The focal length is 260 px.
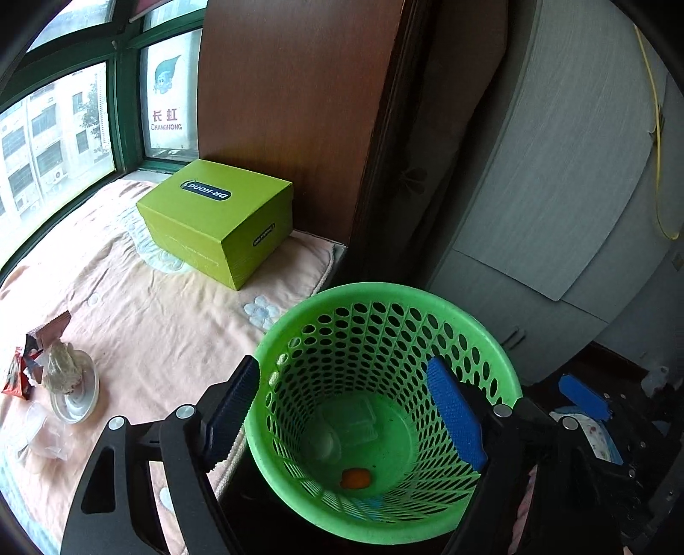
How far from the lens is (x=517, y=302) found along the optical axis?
62.6cm

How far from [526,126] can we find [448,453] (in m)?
0.58

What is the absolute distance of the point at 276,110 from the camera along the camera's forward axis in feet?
0.95

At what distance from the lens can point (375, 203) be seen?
1.427 feet

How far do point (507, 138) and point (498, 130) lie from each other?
0.03 metres

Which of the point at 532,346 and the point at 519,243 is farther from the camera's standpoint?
the point at 532,346

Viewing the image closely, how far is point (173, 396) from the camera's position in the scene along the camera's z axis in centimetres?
21.4

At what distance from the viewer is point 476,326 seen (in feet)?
0.90

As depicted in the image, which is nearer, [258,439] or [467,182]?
[258,439]

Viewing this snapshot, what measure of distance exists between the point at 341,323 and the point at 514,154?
472 mm

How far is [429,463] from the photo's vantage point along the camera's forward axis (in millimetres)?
307

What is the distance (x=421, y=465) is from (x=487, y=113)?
28.04 inches

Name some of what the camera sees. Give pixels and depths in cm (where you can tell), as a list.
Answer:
- green basket [456,317]: 29.0 cm
- clear plastic lid [355,420]
- orange scrap [355,479]: 33.2 cm
- green box [218,217]: 27.3 cm
- pink blanket [162,324]: 26.7 cm

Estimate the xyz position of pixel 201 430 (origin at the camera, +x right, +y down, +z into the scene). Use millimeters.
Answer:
(-44, 44, 66)

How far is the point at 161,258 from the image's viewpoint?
13.41 inches

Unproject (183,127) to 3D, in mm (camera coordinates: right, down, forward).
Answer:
(-581, -605, 700)

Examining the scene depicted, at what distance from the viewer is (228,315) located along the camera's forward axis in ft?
0.95

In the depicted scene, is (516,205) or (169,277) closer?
(169,277)
